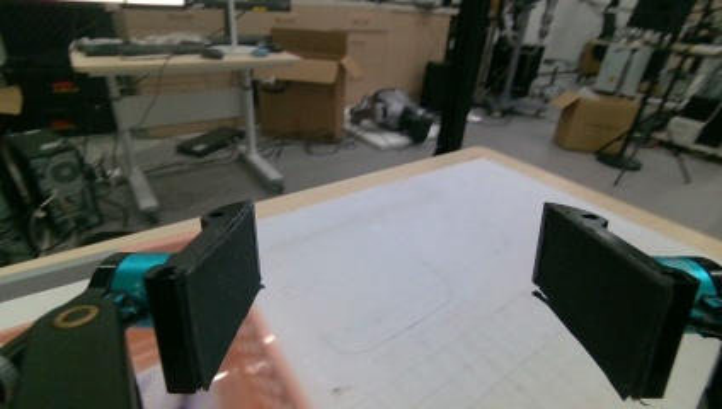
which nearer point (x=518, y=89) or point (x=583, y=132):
point (x=583, y=132)
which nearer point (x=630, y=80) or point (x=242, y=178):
point (x=242, y=178)
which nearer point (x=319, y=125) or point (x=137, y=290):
point (x=137, y=290)
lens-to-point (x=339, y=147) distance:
2.43 m
